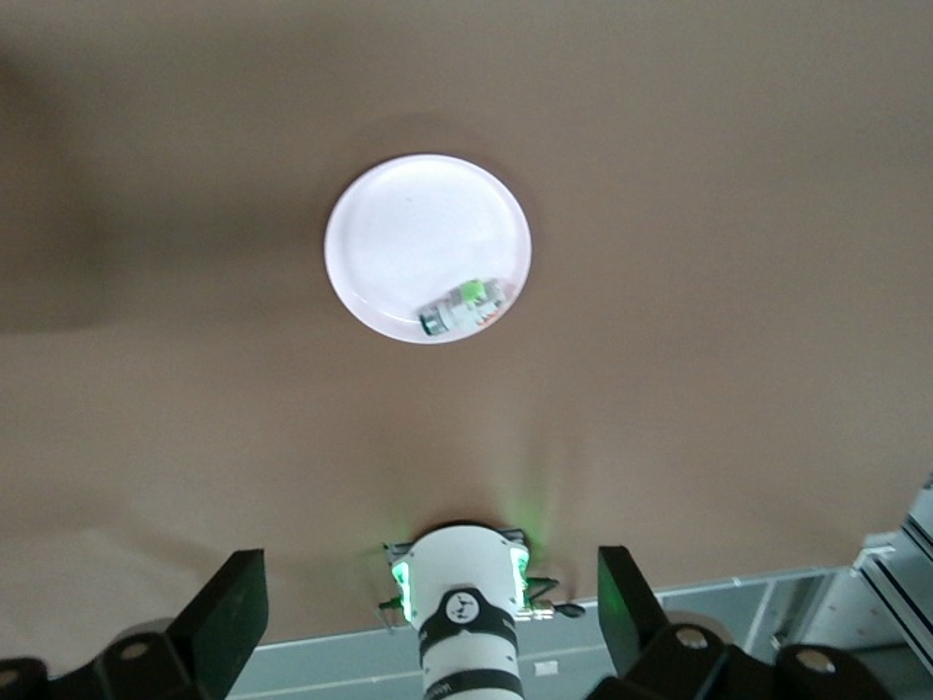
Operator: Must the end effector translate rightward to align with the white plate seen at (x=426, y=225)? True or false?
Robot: false
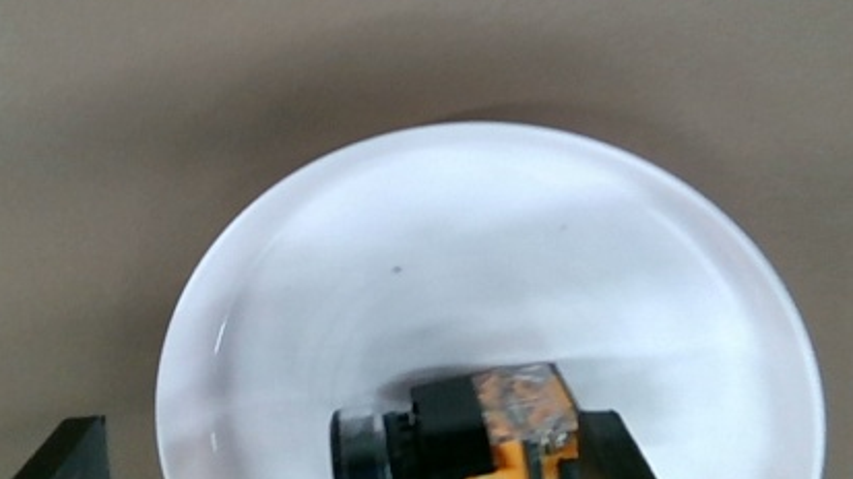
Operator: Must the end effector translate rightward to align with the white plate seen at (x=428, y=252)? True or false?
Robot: true
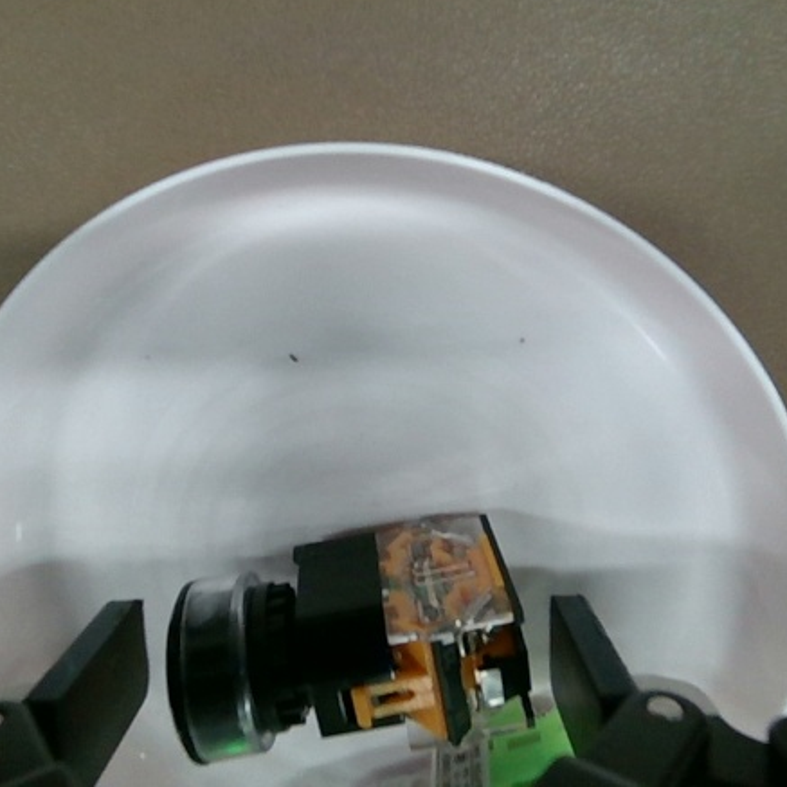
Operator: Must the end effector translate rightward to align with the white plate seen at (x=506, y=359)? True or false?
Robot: true
